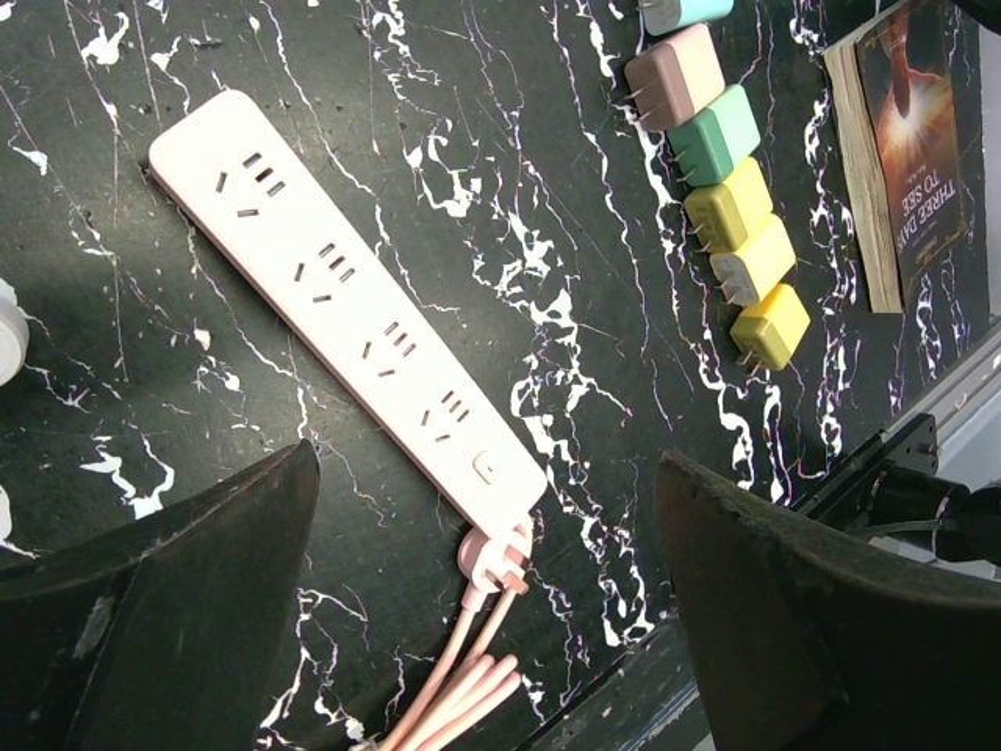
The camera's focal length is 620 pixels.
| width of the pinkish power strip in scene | 1.8 in |
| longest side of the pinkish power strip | 9.0 in |
